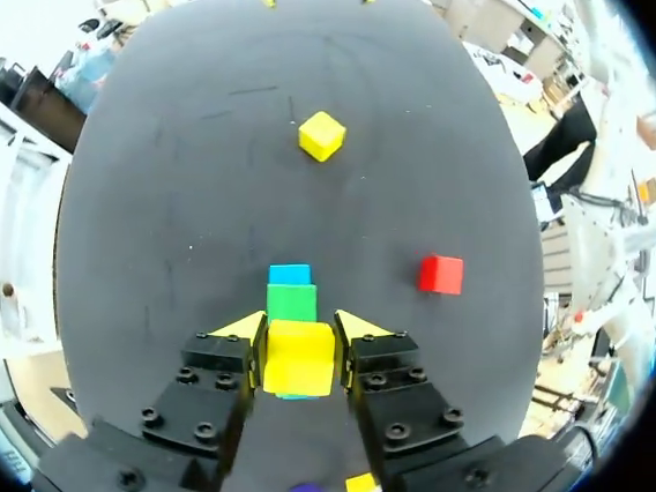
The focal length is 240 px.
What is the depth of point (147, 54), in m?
0.294
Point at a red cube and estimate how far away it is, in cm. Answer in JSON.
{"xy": [441, 275], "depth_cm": 18.1}
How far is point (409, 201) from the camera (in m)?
0.228
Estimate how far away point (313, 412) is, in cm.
18.0
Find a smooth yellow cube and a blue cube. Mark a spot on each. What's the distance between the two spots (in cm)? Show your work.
Smooth yellow cube: pixel (300, 355), depth ≈ 9.4 cm
Blue cube: pixel (295, 274), depth ≈ 18.1 cm
Gap across the image ≈ 1.9 cm
Depth gap = 18.1 - 9.4 = 8.7 cm
Total distance = sqrt(gap across the image^2 + depth gap^2) = sqrt(1.9^2 + 8.7^2) = 8.9 cm
